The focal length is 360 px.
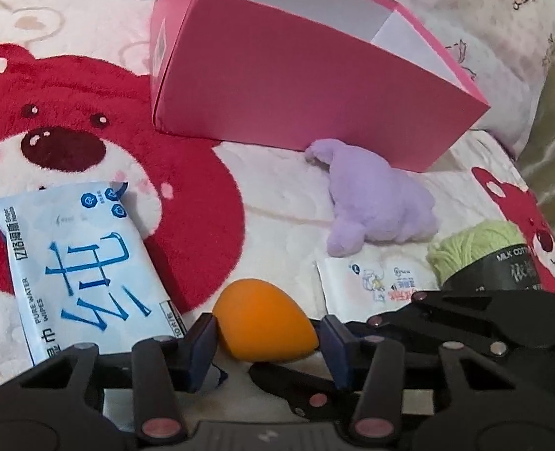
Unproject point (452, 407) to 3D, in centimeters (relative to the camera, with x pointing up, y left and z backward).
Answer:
(-3.7, -3.6, -6.1)

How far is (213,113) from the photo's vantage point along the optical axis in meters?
0.23

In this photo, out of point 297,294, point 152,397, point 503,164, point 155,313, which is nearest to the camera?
point 152,397

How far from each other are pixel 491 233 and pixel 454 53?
35.9 centimetres

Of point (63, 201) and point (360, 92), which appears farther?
point (360, 92)

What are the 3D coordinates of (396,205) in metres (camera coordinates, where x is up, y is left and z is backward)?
(0.015, -0.086, -0.253)

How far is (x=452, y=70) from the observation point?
1.080 ft

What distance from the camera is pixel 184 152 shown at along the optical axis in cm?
23.3

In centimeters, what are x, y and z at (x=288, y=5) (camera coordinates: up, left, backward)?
(25.5, -1.5, -36.5)

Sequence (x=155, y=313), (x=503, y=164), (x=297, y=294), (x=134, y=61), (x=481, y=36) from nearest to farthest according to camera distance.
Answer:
(x=155, y=313)
(x=297, y=294)
(x=134, y=61)
(x=481, y=36)
(x=503, y=164)

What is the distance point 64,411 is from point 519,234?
11.32 inches

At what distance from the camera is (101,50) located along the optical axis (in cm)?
25.4

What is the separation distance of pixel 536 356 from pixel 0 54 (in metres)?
0.39

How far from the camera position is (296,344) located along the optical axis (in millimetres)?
148

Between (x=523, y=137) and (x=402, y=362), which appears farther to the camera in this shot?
(x=523, y=137)

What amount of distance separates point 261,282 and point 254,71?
13.1cm

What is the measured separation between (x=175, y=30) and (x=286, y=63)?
0.231 ft

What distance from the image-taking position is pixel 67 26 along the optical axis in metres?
0.25

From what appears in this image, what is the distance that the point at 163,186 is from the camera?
0.684ft

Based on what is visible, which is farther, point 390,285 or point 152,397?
point 390,285

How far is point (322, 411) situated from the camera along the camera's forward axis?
144mm

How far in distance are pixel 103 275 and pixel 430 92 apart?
26.1cm

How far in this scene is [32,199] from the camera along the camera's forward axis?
134 millimetres
